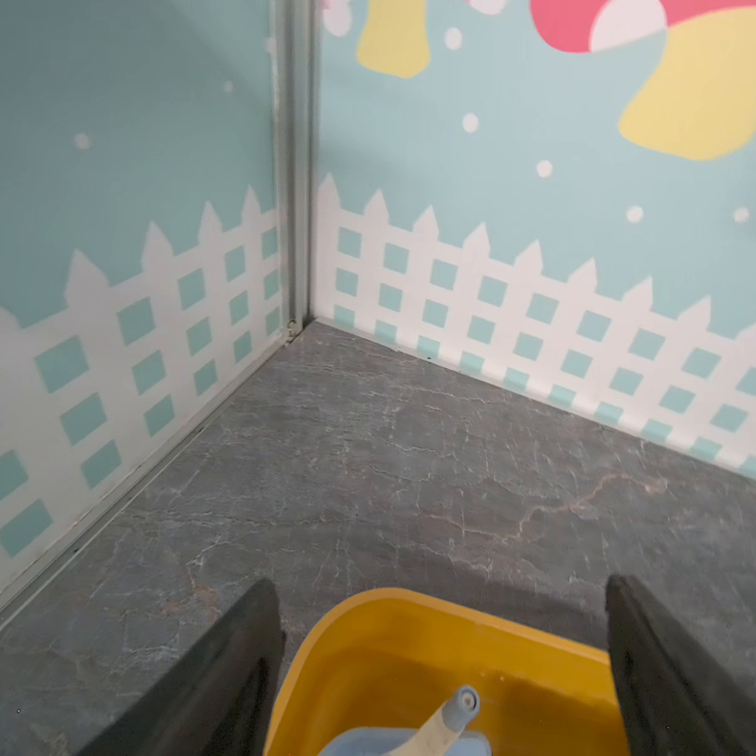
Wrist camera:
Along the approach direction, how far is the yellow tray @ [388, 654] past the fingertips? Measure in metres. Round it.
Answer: 0.09 metres.
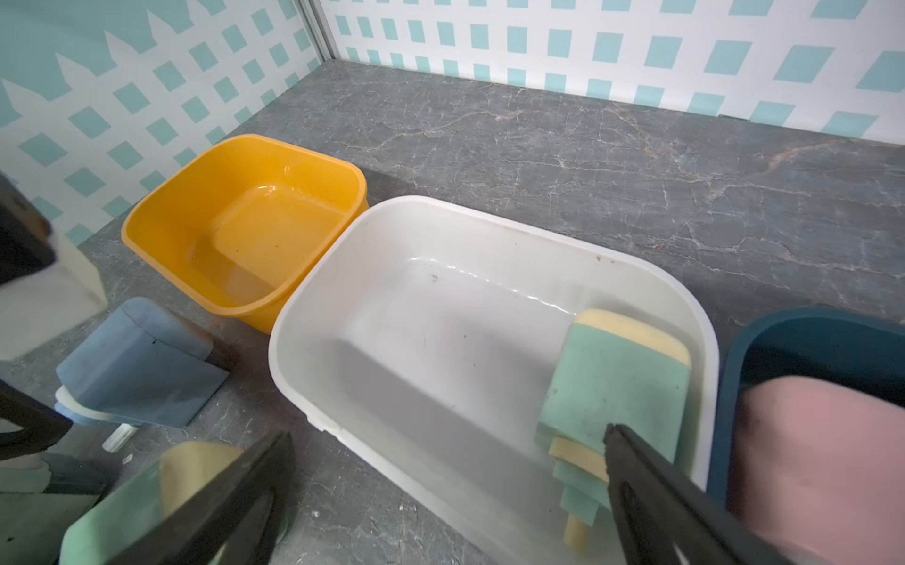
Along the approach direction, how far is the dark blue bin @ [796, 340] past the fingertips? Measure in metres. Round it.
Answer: 0.07 metres.
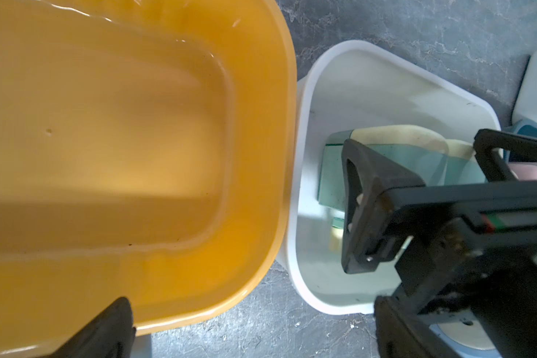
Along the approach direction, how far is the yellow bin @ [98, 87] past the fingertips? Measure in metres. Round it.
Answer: 0.09 metres.
